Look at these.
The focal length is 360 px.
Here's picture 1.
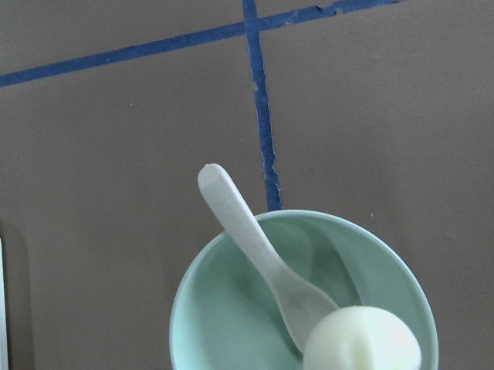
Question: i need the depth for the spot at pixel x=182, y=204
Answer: 25.9 centimeters

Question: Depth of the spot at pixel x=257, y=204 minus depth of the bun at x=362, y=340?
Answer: 6.9 centimeters

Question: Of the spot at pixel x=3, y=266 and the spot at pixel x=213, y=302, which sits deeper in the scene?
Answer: the spot at pixel x=3, y=266

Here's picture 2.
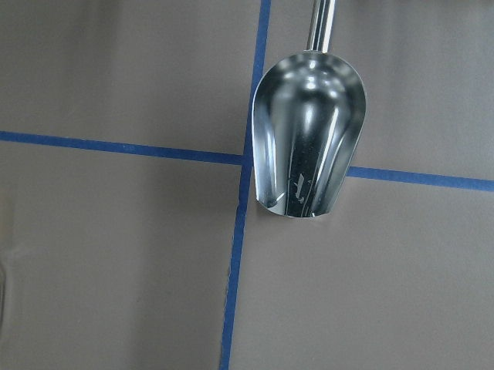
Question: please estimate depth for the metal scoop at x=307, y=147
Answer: 31.8 centimeters

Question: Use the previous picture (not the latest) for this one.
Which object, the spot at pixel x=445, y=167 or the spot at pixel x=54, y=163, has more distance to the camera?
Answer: the spot at pixel x=54, y=163

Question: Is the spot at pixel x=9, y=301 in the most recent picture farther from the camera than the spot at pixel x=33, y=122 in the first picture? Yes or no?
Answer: yes

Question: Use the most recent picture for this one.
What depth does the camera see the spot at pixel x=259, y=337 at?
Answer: 34.5 centimeters

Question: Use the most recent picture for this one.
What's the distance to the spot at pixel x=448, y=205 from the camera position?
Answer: 33.3 centimeters

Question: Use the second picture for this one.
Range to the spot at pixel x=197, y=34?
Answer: 35.9 centimeters

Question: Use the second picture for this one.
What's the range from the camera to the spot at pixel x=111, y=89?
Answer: 36.5 centimeters

